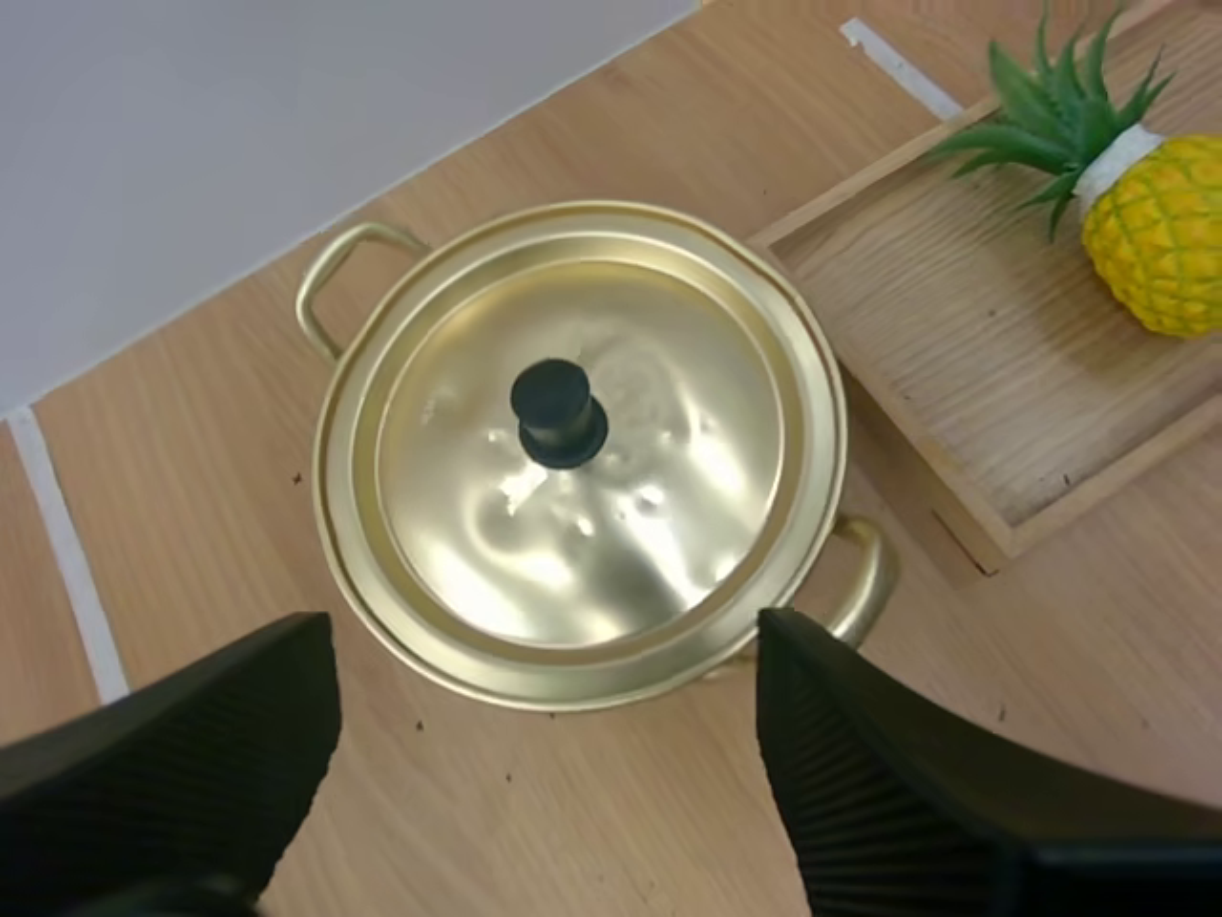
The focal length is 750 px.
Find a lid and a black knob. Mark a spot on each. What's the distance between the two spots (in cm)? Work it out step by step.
Lid: pixel (579, 459), depth: about 22.5 cm
Black knob: pixel (562, 419), depth: about 20.8 cm
Gap in the image plane: about 1.2 cm
Depth gap = 22.5 - 20.8 = 1.7 cm
Distance = sqrt(gap in the image plane^2 + depth gap^2) = sqrt(1.2^2 + 1.7^2) = 2.1 cm
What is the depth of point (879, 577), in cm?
18.7
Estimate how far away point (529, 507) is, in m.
0.228
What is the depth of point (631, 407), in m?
0.233
